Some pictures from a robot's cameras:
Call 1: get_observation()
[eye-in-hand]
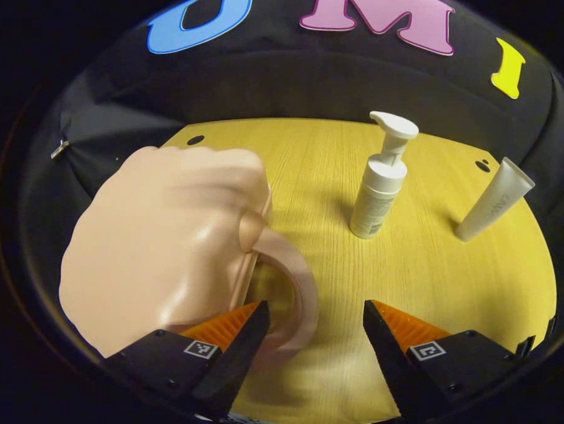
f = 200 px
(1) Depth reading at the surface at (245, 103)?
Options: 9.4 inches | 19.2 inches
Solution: 19.2 inches
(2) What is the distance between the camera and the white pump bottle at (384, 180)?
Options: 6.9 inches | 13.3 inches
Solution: 6.9 inches
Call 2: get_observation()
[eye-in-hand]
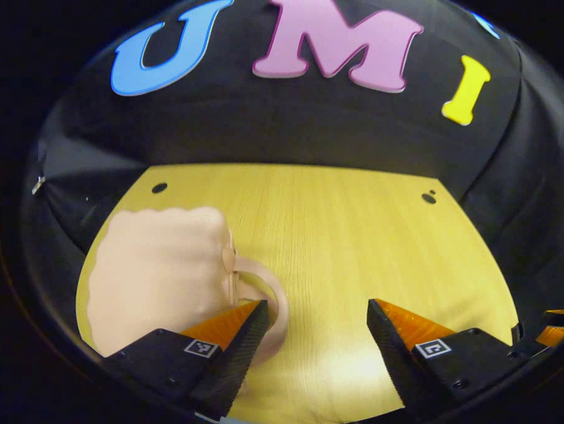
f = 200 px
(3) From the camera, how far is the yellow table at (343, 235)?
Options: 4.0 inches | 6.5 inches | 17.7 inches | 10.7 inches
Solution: 17.7 inches
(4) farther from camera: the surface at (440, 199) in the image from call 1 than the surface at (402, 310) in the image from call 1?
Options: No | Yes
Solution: Yes
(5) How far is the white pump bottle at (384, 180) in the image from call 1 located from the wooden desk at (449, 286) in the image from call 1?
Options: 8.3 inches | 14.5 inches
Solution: 8.3 inches
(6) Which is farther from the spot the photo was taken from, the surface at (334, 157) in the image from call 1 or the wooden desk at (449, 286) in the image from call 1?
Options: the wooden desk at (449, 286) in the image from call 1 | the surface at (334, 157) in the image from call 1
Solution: the surface at (334, 157) in the image from call 1
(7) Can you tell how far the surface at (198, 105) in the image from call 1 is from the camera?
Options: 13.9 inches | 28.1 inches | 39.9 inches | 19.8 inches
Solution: 19.8 inches
